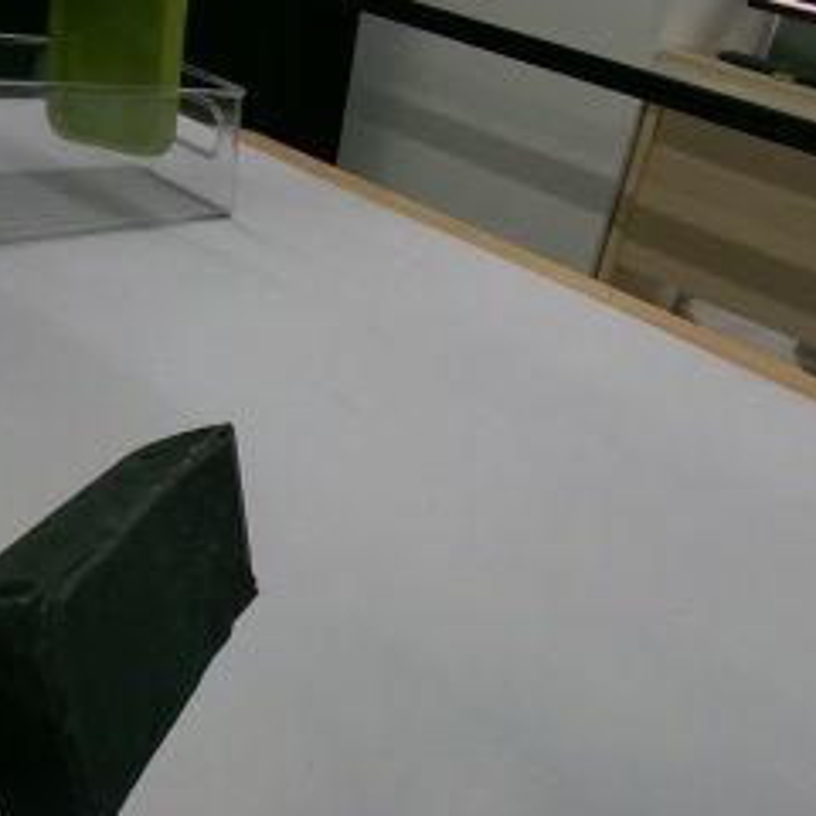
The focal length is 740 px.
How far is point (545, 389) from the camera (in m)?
0.341
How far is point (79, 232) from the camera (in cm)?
37.5
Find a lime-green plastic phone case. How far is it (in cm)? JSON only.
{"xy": [113, 45], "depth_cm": 40.2}
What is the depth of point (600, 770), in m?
0.178
